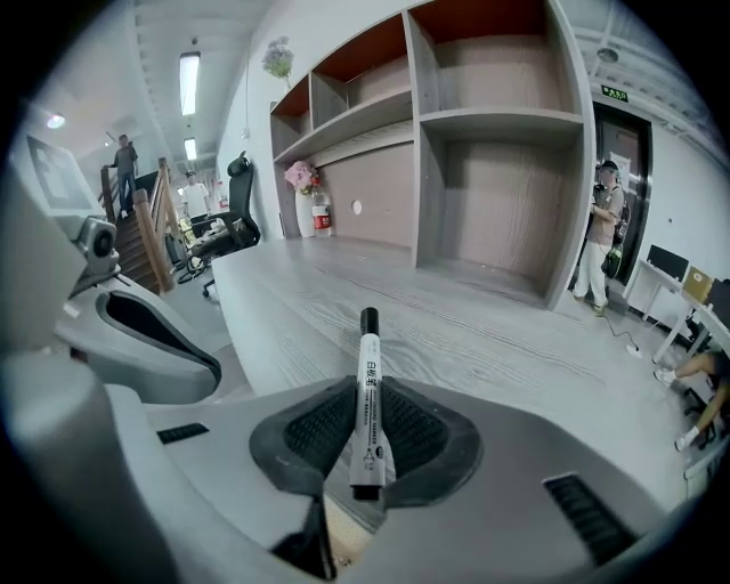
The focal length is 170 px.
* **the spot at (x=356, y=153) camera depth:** 43 cm
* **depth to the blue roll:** not visible
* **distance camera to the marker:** 10 cm
